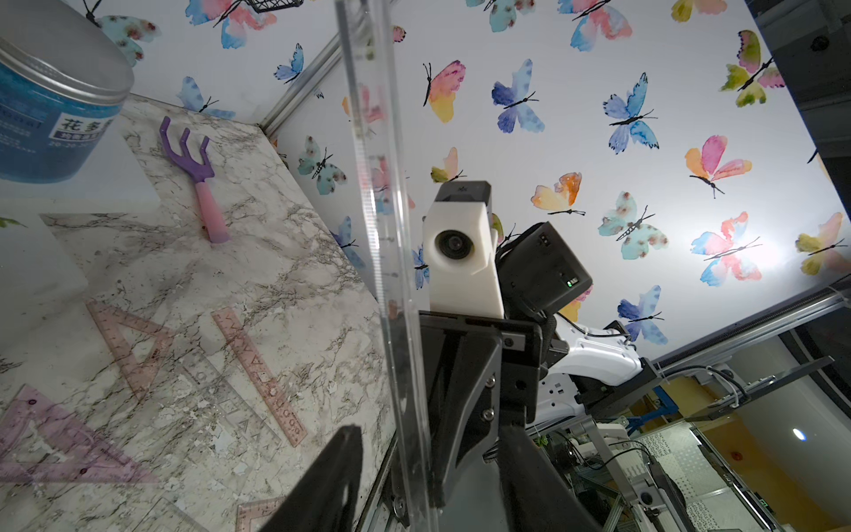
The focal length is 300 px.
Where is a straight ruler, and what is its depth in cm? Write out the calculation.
Position in the image: (258, 372)
Edge pixels: (220, 310), (301, 440)
Apparent size = √((301 − 220)² + (440 − 310)²) = 153 px
True size ≈ 21.0 cm
Depth = focal length × true size ÷ apparent size = 300 × 21.0 ÷ 153 = 41.2 cm
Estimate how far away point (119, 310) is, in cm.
32.6
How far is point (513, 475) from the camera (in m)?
0.078
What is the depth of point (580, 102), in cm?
66.0
